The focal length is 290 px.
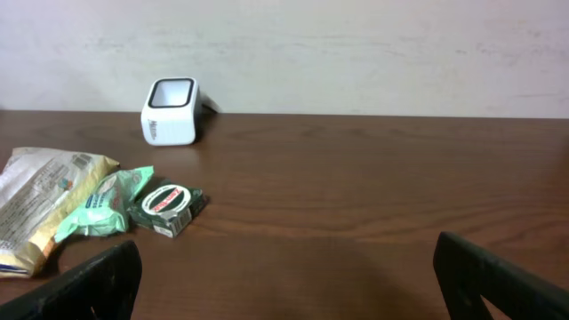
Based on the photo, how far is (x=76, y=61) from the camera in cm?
58.8

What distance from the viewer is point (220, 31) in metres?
0.536

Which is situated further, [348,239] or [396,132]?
[396,132]

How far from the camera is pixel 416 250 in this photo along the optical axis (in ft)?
0.976

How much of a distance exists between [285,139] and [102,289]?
444 mm

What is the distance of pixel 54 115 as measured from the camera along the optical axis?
62.7cm

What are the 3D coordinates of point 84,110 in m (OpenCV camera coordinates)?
(-0.444, -0.108, 0.645)

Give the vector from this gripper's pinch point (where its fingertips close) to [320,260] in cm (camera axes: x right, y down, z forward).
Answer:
(3.9, 6.7, 19.5)

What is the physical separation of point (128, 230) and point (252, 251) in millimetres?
149

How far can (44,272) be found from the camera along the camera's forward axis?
0.925ft

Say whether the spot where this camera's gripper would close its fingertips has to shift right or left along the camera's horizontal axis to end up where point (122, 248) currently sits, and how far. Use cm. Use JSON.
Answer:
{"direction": "left", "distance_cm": 4.8}

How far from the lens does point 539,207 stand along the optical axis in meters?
0.349

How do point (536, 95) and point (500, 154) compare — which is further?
point (536, 95)

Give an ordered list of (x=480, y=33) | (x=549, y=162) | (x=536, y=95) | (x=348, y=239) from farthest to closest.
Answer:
(x=536, y=95) → (x=480, y=33) → (x=549, y=162) → (x=348, y=239)

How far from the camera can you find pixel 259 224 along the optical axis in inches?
13.18

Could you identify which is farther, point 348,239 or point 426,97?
point 426,97

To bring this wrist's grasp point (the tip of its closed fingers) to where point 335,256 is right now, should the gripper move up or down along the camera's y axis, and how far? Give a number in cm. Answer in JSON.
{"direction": "down", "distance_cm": 6.5}

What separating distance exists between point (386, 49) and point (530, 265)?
15.61 inches

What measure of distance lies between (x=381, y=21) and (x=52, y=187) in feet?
1.796

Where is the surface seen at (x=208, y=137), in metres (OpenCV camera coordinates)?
(-0.133, -0.039, 0.522)

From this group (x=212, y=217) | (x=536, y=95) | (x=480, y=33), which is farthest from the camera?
(x=536, y=95)

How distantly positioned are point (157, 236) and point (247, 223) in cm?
10.1

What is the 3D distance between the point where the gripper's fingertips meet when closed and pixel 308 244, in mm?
223

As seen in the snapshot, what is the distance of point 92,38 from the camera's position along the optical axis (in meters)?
0.561

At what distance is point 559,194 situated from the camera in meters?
0.369

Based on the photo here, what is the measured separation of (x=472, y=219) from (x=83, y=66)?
73.2 centimetres

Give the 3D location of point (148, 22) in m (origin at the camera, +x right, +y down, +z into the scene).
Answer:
(-0.252, -0.256, 0.538)
